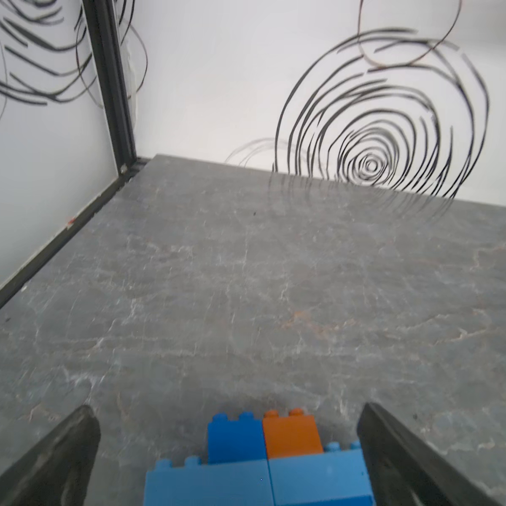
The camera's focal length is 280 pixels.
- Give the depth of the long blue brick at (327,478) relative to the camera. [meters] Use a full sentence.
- From the viewpoint of this photo, the long blue brick at (327,478) is 0.147m away.
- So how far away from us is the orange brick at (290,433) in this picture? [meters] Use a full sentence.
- The orange brick at (290,433) is at a depth of 0.162m.
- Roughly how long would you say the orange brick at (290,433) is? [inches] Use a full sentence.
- The estimated length of the orange brick at (290,433) is 1.2in.
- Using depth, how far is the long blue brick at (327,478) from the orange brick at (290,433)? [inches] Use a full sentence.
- Taking depth into account, the long blue brick at (327,478) and the orange brick at (290,433) are 1.0in apart.
